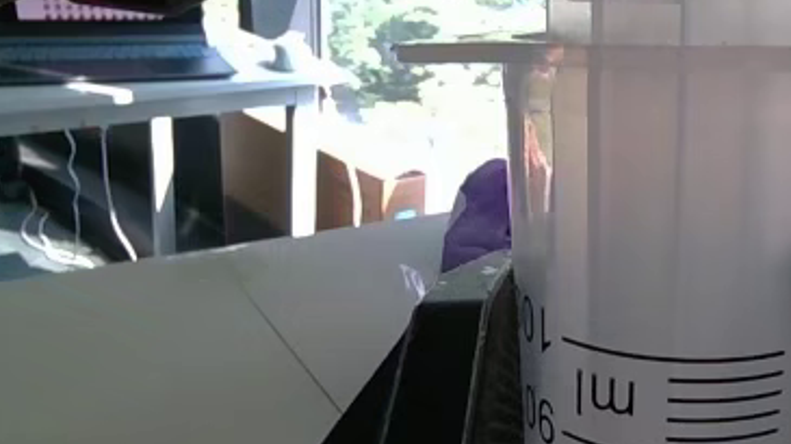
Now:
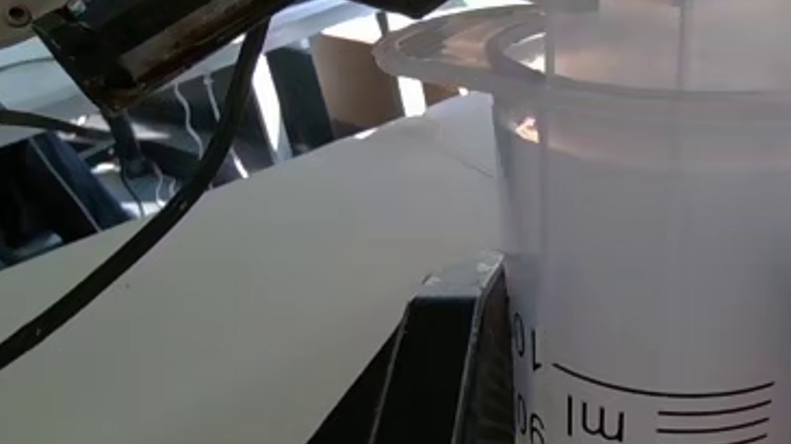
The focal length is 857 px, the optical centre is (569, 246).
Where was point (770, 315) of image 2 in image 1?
moved
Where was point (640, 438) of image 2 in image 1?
moved
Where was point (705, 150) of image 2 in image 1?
moved
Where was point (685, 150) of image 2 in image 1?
moved
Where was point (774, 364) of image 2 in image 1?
moved
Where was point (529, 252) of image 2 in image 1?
moved
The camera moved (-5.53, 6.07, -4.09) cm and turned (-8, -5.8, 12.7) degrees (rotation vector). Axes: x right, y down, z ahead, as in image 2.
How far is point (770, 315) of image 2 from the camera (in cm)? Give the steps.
Match in image 1: it moved, so can't triangulate
Depth by eye ≈ 8.1 cm
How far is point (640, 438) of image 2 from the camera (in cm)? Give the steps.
Match in image 1: it moved, so can't triangulate
Depth by eye ≈ 8.4 cm
